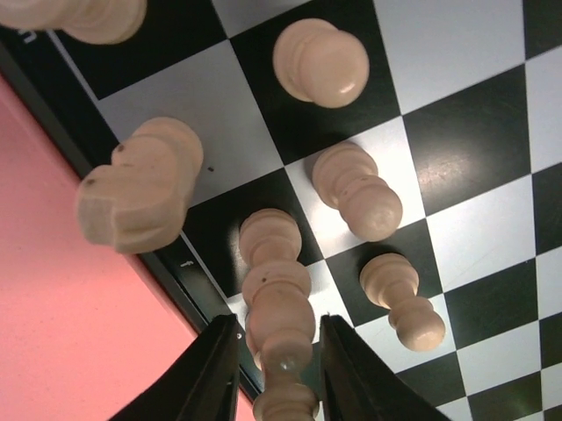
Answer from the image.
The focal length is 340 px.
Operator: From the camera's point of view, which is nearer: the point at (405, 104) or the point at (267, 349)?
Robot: the point at (267, 349)
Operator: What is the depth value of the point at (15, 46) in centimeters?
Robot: 6.9 cm
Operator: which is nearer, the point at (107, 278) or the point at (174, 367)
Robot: the point at (174, 367)
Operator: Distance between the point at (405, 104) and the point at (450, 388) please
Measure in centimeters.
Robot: 12.0 cm
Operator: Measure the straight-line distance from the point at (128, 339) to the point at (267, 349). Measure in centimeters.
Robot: 8.4 cm
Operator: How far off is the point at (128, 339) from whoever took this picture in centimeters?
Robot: 12.5 cm
